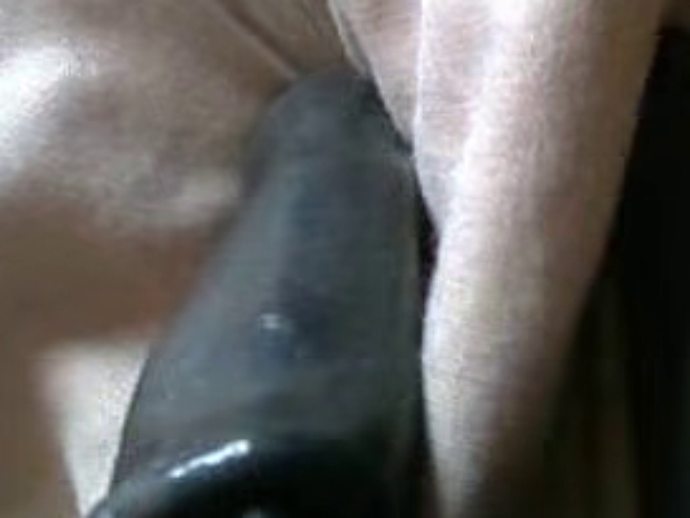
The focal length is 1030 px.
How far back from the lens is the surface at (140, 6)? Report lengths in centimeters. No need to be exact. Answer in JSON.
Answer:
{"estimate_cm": 9}
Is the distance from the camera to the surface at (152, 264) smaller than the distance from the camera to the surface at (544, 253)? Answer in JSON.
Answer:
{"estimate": false}
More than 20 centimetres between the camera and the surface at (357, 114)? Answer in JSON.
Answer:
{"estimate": false}
